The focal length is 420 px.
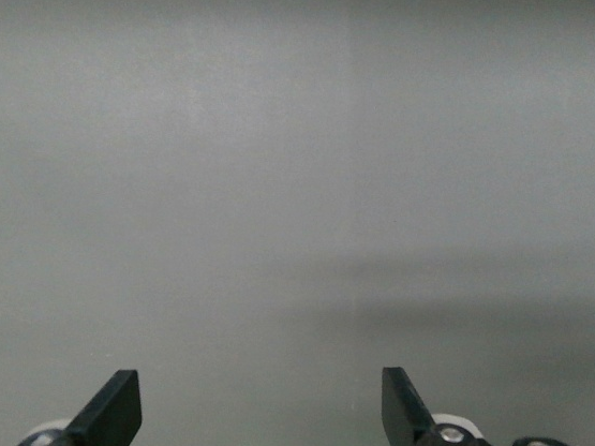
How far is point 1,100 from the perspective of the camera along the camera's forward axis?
564mm

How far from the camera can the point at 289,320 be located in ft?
2.02

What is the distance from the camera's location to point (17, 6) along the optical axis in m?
0.55

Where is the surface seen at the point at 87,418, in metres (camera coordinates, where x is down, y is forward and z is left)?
(0.056, 0.114, 0.060)

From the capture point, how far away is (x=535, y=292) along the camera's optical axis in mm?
609

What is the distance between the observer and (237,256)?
0.60 meters

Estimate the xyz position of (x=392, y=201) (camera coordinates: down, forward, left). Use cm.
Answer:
(-3.0, 58.8, -13.4)

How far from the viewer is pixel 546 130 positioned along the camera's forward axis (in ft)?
1.89

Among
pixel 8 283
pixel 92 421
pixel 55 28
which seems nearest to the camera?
pixel 92 421

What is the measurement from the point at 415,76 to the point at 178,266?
0.42m

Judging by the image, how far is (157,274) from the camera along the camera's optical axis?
23.77 inches

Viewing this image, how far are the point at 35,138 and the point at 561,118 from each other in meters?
0.72

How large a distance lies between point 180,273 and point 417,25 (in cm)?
47.1

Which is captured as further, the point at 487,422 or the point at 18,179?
the point at 487,422

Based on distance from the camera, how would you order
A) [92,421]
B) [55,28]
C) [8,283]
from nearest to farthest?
[92,421]
[55,28]
[8,283]

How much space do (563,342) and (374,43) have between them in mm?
516

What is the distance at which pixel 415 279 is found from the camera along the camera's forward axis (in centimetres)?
60.5

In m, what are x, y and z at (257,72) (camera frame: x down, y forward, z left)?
(-0.201, 0.562, 0.053)

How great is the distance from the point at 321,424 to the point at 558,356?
37.5cm

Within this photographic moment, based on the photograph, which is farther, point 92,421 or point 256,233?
point 256,233

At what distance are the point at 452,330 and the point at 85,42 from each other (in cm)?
65.8

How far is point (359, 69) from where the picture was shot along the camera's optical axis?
22.10 inches

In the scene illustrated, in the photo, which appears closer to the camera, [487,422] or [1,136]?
[1,136]
